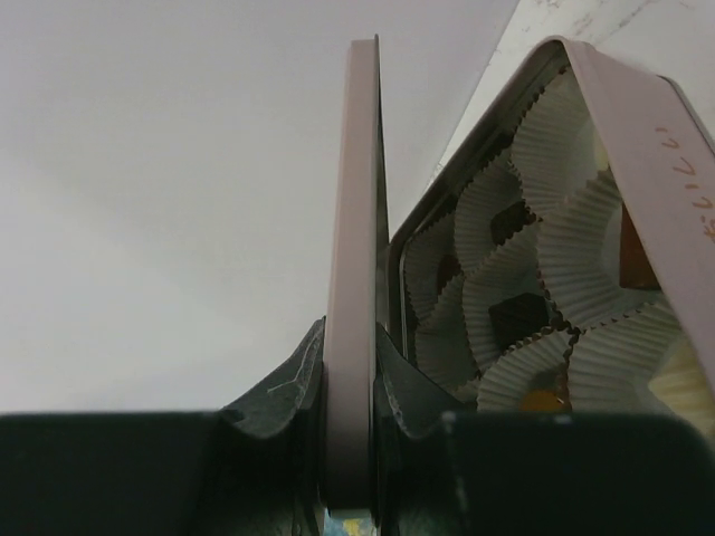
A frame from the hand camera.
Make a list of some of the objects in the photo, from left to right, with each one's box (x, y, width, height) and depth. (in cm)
white paper candy cup: [404, 213, 52, 110]; 30.7 cm
white paper candy cup: [416, 276, 61, 115]; 27.9 cm
dark chocolate candy: [436, 253, 25, 41]; 28.6 cm
white paper candy cup: [455, 151, 67, 121]; 24.9 cm
white paper candy cup: [463, 223, 80, 150]; 22.1 cm
white paper candy cup: [477, 331, 95, 80]; 21.0 cm
dark chocolate candy: [488, 293, 62, 59]; 21.5 cm
dark chocolate candy: [490, 201, 45, 45]; 23.1 cm
white paper candy cup: [512, 70, 92, 148]; 21.4 cm
white paper candy cup: [537, 173, 124, 156]; 18.5 cm
white paper candy cup: [569, 303, 112, 111]; 16.3 cm
dark chocolate candy: [619, 205, 41, 85]; 16.1 cm

